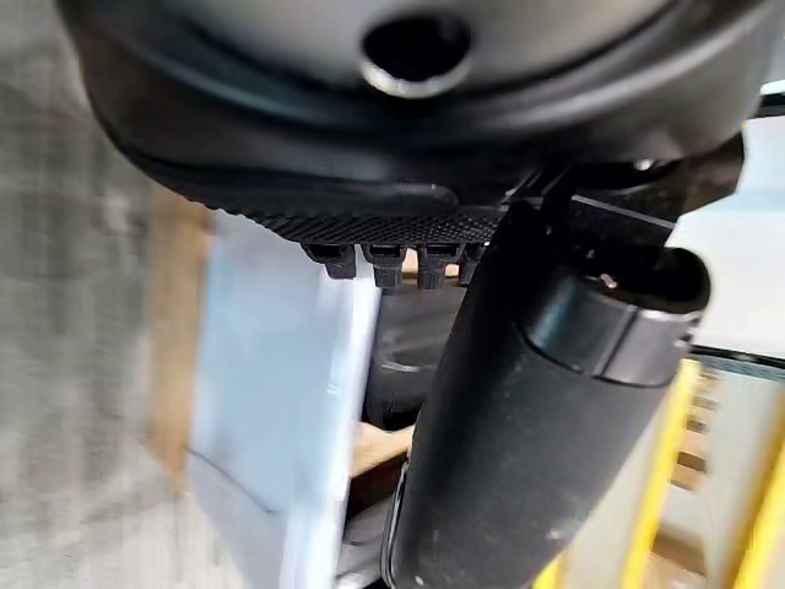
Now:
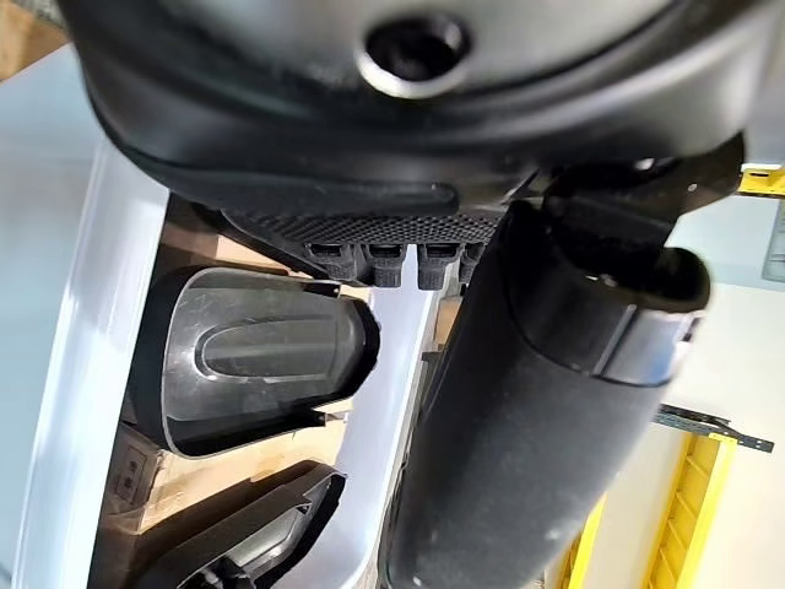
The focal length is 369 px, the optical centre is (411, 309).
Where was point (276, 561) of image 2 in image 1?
hidden
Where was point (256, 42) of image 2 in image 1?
on the gripper
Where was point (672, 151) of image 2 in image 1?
on the gripper
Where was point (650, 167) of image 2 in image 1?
on the gripper
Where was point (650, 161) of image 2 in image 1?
on the gripper
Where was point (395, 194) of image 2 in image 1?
on the gripper
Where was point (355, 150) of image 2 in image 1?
on the gripper
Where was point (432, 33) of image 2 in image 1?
on the gripper
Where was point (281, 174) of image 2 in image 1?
on the gripper
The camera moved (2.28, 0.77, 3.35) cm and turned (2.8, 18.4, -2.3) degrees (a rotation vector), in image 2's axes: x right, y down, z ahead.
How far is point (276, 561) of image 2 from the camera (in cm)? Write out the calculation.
Same point in image 1: hidden, so can't triangulate
Depth ≈ 41.6 cm
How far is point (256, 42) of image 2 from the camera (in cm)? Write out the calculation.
Same point in image 1: it moves with the camera, so can't triangulate
Depth ≈ 4.2 cm
